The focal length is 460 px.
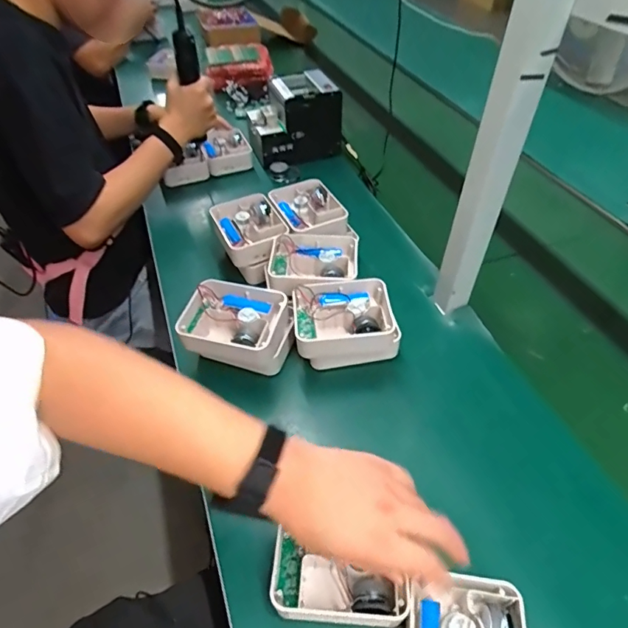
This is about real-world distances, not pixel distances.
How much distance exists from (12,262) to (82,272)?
188 millimetres

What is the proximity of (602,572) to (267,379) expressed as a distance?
43.2 cm

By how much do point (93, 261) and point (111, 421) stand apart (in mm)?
649

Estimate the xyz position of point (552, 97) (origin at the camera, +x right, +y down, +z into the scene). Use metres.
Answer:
(0.691, -0.627, 1.343)

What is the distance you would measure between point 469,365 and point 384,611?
1.115 feet

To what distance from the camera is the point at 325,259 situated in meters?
0.686

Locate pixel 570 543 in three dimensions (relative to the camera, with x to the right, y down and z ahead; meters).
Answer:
(0.281, 0.251, 0.506)

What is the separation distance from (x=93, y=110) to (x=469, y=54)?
847 mm

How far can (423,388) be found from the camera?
63.0cm

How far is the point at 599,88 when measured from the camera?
1301mm

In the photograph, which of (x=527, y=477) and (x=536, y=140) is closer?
(x=527, y=477)

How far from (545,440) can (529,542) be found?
12.5 centimetres

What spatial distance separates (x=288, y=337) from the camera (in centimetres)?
63.6

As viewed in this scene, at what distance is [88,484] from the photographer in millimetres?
1018

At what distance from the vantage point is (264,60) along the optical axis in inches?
51.59

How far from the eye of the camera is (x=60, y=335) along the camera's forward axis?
1.291ft

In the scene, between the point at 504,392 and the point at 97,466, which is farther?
the point at 97,466

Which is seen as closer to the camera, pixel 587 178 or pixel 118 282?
pixel 118 282

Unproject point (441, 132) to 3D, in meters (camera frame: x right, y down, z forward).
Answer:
(0.314, -0.449, 1.145)

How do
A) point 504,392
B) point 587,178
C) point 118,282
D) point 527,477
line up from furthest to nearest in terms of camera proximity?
point 587,178 > point 118,282 > point 504,392 > point 527,477

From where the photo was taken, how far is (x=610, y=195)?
48.13 inches

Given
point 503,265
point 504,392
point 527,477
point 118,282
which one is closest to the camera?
point 527,477

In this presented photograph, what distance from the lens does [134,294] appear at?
0.974 metres
